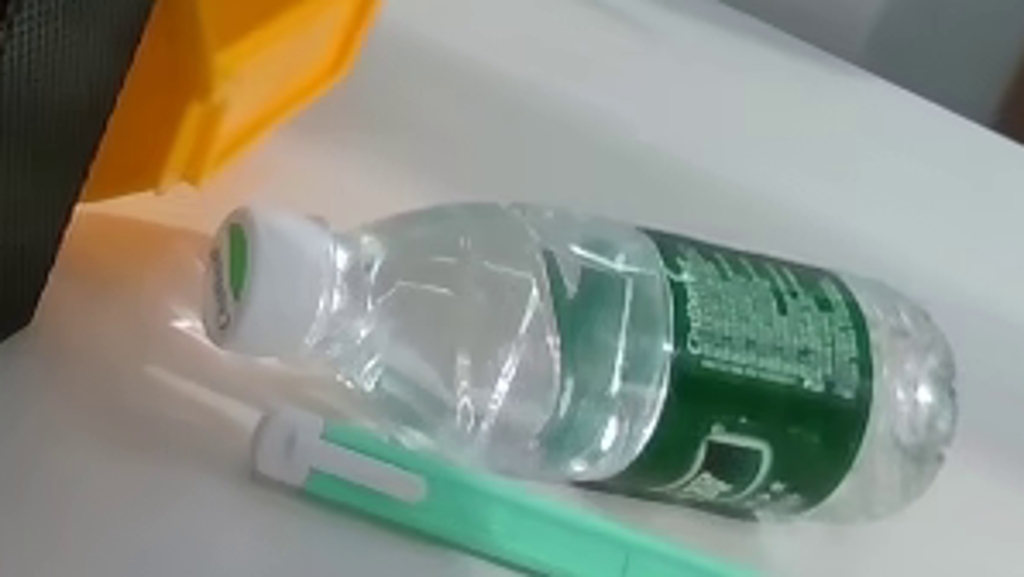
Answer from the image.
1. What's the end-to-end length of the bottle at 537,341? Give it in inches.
7.1 in
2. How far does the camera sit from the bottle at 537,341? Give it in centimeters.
45.3 cm
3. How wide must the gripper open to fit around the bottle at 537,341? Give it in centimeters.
5.8 cm
